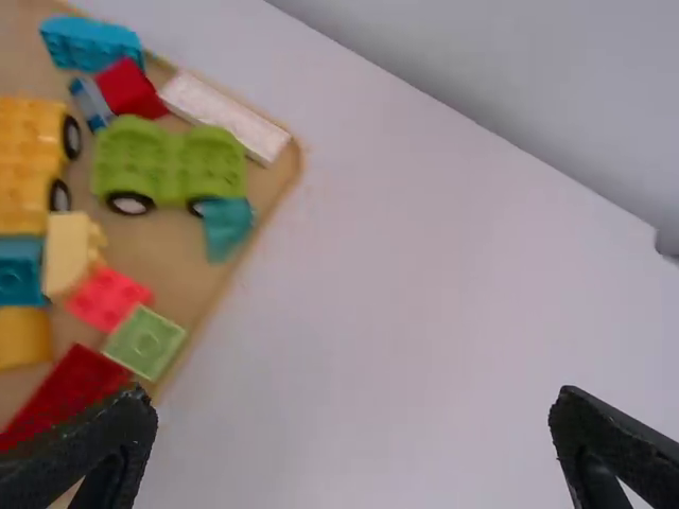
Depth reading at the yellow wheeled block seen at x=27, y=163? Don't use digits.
twenty-four centimetres

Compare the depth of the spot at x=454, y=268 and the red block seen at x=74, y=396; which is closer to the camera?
the red block seen at x=74, y=396

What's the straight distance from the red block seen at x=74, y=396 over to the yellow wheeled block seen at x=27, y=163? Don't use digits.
fourteen centimetres

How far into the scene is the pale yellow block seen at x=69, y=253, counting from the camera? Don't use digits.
twenty-three centimetres

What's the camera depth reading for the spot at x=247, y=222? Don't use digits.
twenty-seven centimetres

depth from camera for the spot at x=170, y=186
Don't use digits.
twenty-six centimetres

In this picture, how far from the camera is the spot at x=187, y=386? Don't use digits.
twenty-five centimetres

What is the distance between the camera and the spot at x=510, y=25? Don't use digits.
thirty-four centimetres

